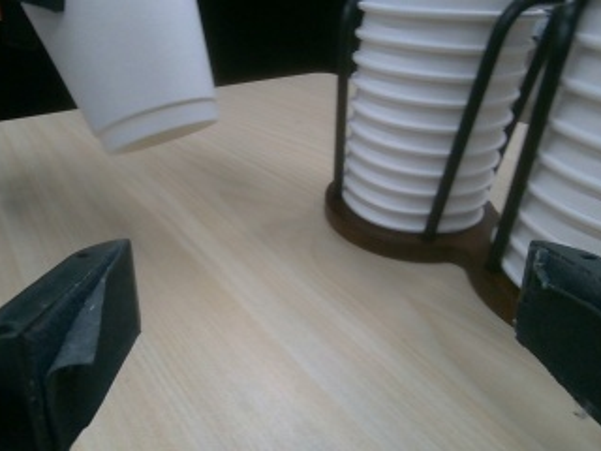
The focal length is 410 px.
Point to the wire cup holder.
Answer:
[455,247]

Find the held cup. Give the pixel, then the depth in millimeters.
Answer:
(126, 70), 175 millimeters

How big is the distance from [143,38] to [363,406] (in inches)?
6.94

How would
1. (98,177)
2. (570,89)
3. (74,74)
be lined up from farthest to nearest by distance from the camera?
1. (98,177)
2. (74,74)
3. (570,89)

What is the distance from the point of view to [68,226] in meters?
0.248

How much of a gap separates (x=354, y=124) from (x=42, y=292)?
189 millimetres

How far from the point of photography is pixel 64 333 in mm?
64

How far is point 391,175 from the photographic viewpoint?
0.218 metres

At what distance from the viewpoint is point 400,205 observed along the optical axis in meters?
0.221

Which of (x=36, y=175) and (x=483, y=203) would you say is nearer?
(x=483, y=203)

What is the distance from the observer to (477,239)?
225mm

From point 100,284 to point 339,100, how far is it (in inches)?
7.23

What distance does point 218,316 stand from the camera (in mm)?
188

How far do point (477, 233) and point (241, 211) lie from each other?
0.143 m

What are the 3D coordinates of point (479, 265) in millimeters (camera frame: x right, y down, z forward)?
(90, 20, 207)

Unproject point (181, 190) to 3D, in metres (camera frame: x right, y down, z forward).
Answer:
(-0.086, -0.025, 0.291)

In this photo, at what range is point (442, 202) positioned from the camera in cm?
20.9

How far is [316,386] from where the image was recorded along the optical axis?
159 mm

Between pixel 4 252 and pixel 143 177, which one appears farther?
pixel 143 177
